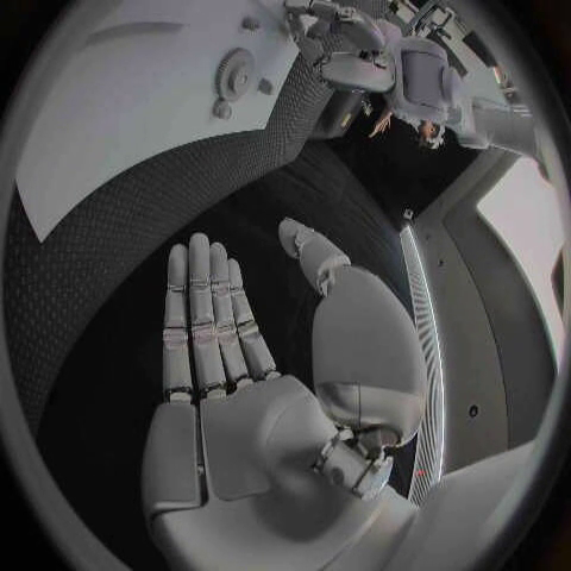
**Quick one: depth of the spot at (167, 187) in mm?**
177 millimeters

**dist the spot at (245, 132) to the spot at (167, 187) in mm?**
173 millimeters

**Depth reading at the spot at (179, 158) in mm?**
164 millimeters

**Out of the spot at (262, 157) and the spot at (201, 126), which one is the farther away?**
the spot at (262, 157)

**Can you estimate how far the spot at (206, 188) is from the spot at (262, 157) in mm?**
206 millimeters

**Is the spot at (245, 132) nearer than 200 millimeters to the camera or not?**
no

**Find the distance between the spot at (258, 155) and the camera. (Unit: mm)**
368 millimeters

